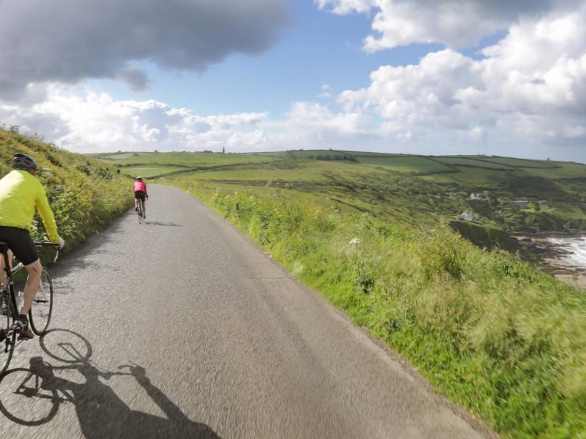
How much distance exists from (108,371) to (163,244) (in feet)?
27.2

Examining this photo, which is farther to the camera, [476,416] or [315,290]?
[315,290]

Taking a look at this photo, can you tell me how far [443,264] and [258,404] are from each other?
17.1 feet

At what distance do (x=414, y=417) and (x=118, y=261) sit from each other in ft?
27.7

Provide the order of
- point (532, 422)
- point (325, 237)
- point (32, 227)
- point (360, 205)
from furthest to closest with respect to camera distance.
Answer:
point (360, 205), point (325, 237), point (32, 227), point (532, 422)

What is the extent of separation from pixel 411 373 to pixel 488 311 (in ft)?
5.06

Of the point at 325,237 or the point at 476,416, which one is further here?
the point at 325,237

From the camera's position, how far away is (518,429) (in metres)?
3.71

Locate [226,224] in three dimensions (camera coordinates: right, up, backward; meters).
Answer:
(-3.41, -0.26, -18.25)

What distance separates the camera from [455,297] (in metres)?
5.90

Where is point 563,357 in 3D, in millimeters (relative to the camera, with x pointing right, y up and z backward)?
(3191, -1630, -4213)

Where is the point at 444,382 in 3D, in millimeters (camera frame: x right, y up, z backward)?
(1969, -2114, -4616)

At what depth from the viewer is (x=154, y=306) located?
6.64m

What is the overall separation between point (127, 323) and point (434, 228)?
822cm

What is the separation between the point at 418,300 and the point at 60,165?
26309 mm

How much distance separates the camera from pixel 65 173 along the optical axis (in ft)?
64.8

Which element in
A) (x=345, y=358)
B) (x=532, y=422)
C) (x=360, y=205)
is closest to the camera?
(x=532, y=422)

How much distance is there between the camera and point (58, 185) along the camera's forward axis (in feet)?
49.5

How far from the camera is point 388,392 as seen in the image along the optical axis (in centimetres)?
442

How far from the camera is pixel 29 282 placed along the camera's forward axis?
482cm

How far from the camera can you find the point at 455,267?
7665mm

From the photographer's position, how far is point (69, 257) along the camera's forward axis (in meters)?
9.80

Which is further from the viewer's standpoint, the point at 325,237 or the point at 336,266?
the point at 325,237
